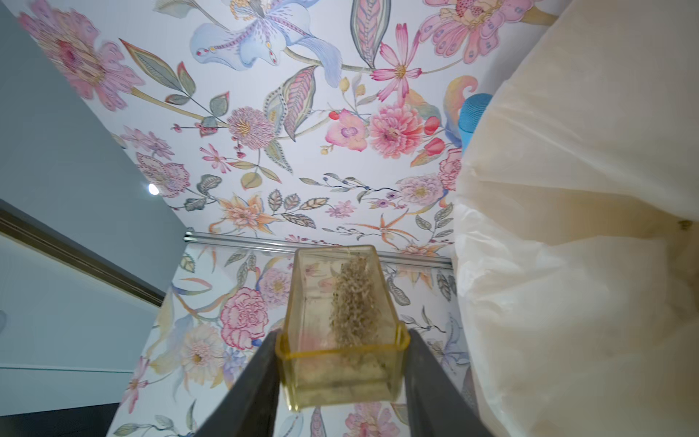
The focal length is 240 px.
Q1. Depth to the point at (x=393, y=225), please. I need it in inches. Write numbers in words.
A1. twenty-nine inches

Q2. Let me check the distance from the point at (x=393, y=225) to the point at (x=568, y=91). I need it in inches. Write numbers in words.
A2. twenty-two inches

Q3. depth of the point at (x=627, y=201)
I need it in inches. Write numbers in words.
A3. nine inches

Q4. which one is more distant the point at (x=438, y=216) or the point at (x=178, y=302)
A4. the point at (x=178, y=302)

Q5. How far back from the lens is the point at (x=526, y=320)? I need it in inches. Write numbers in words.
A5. eight inches

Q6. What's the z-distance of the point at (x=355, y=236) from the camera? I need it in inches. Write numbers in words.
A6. thirty-two inches

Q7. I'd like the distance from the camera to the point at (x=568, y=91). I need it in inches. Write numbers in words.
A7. seven inches

